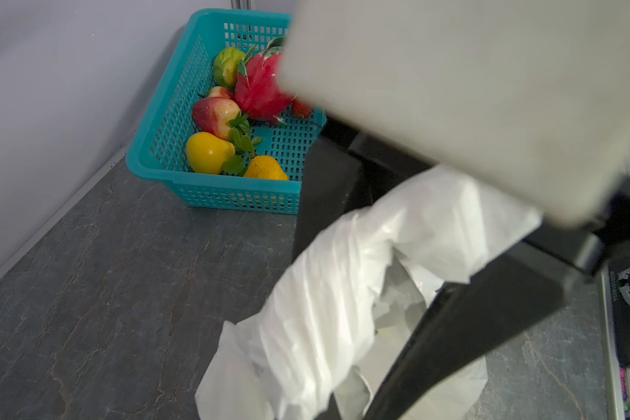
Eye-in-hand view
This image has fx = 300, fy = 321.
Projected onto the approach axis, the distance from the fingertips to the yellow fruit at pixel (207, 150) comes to 362 mm.
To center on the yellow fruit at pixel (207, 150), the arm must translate left.
